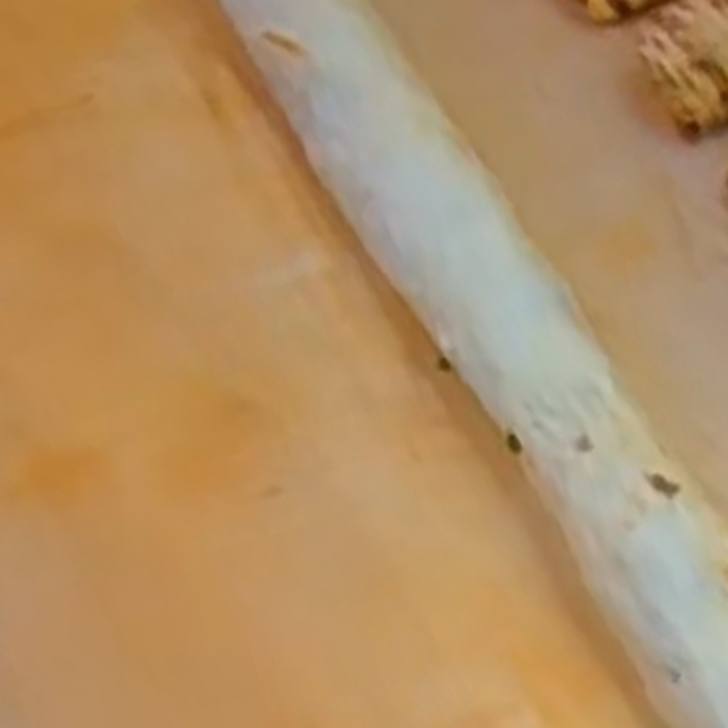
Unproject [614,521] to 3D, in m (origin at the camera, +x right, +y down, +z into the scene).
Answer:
(0.094, 0.059, 0.599)

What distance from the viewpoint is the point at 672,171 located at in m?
0.72

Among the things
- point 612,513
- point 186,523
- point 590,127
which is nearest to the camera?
point 612,513

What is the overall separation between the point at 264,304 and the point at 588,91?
0.18m

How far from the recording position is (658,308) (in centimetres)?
69.9

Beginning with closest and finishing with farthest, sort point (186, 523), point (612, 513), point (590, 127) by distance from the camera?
point (612, 513), point (186, 523), point (590, 127)

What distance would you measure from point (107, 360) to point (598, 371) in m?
0.22

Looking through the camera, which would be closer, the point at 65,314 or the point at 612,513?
the point at 612,513

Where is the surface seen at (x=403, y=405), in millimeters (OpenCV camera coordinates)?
(17, 17, 682)

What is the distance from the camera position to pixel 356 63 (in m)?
0.72

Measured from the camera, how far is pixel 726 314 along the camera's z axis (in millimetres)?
691

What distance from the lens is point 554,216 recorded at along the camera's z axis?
2.381ft

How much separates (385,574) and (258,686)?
0.07m

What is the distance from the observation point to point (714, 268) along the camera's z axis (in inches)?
27.52

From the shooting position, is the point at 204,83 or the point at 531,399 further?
the point at 204,83

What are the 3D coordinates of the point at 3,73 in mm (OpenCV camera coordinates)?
(-162, -130, 778)

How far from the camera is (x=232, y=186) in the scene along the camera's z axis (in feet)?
2.43

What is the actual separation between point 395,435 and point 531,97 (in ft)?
0.62

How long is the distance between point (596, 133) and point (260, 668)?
28.7cm

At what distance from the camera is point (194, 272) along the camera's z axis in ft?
2.37

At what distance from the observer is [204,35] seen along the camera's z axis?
76.7 cm

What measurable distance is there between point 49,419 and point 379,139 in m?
0.18

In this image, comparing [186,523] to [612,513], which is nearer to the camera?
[612,513]
